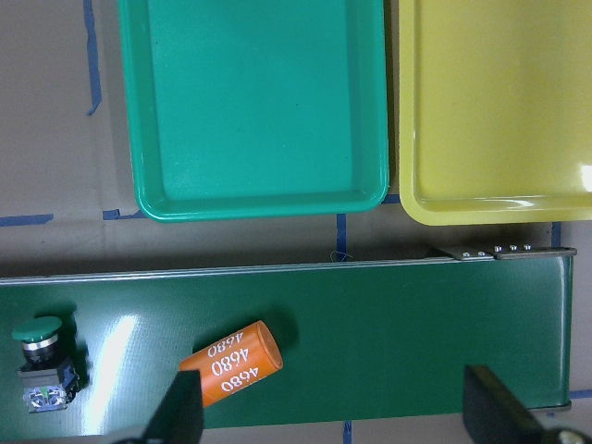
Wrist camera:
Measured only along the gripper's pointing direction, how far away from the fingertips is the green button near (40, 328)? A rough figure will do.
roughly 22 centimeters
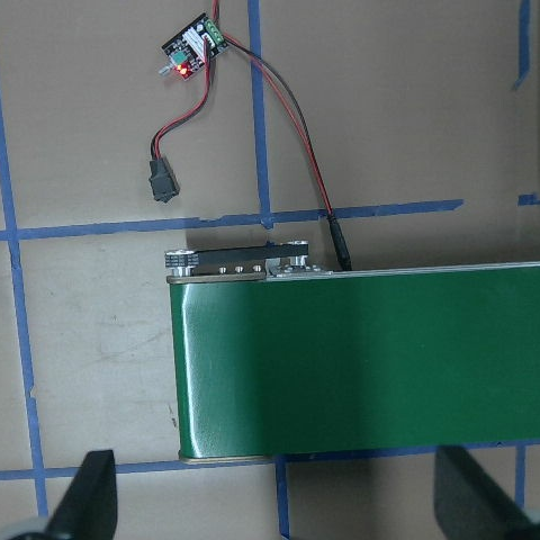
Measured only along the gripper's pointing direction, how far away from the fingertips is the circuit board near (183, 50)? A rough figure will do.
roughly 33 centimeters
